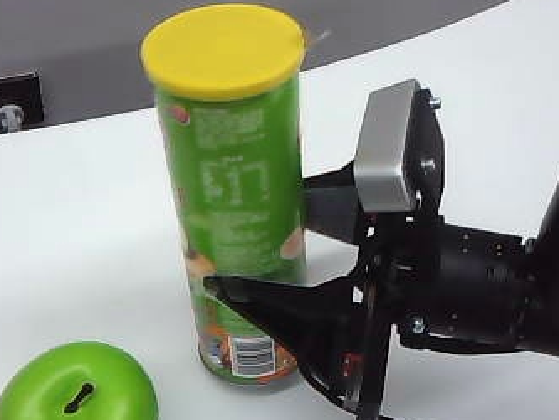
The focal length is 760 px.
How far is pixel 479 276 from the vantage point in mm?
338

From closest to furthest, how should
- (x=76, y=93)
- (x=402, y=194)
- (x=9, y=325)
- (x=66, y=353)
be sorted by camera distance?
(x=402, y=194)
(x=66, y=353)
(x=9, y=325)
(x=76, y=93)

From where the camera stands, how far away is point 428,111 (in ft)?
1.103

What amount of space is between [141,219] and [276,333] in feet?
0.653

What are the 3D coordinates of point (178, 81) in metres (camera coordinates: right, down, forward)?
(-0.039, -0.049, 0.291)

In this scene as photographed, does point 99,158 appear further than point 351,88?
No

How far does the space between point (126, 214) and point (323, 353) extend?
225 millimetres

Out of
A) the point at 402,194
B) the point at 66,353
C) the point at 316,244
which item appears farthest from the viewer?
the point at 316,244

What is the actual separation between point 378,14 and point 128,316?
2.742 feet

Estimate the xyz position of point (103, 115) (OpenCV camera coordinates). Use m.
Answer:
(-0.255, -0.138, 1.102)

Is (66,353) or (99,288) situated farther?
(99,288)

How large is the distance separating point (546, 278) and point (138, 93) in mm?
856

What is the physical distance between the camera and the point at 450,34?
27.45 inches

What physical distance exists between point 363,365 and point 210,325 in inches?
3.96

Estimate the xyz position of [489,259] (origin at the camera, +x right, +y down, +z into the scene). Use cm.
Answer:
(9.4, 2.2, 34.0)

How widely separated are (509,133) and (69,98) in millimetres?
646

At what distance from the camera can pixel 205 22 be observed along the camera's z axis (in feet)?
1.044

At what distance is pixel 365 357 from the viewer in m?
0.335

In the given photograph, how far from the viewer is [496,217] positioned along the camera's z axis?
571 millimetres

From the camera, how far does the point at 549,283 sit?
1.078 feet

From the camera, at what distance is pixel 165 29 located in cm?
31.5

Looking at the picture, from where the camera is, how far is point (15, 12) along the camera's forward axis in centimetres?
90.3

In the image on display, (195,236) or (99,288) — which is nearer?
(195,236)
